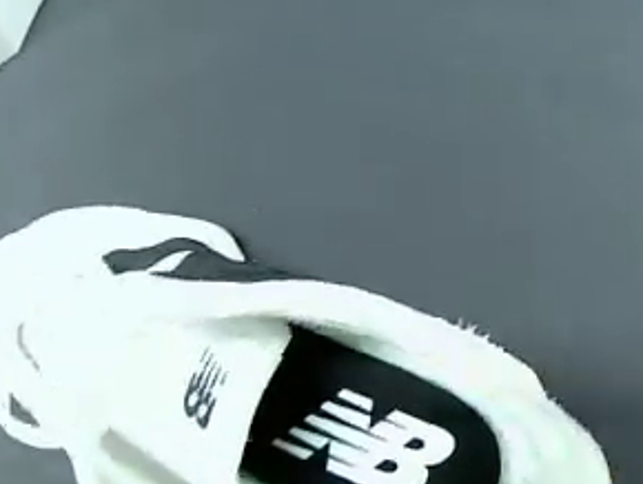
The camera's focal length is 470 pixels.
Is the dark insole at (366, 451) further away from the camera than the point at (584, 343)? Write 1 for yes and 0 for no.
0
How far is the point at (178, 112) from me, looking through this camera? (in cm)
Approximately 26.2 centimetres.
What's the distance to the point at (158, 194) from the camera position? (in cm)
Approximately 24.6 centimetres.
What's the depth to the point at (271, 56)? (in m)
Approximately 0.263 metres.
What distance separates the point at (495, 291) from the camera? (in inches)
Approximately 7.8 inches.
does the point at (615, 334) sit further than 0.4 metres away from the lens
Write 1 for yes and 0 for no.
0
